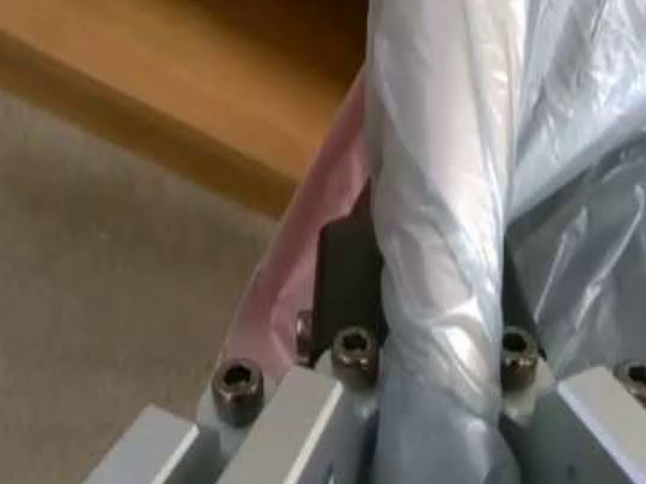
range to point <140, 225>: 45.0 centimeters
direct distance point <249, 62>–point <108, 237>: 14.7 centimeters
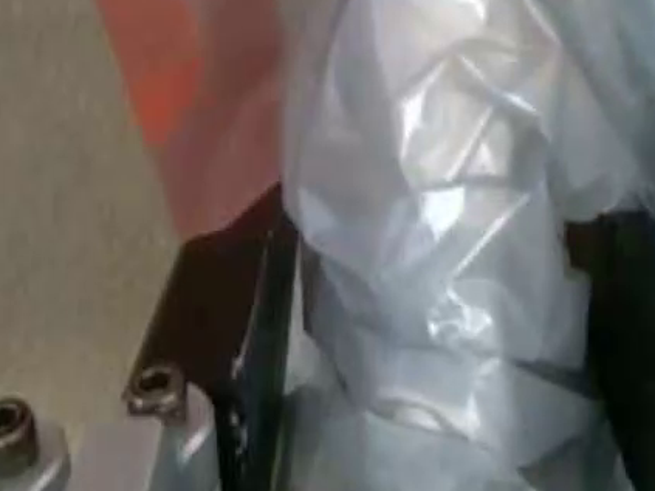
range to point <30, 109>: 33.3 centimeters
direct distance point <154, 240>–point <84, 302>: 3.5 centimeters
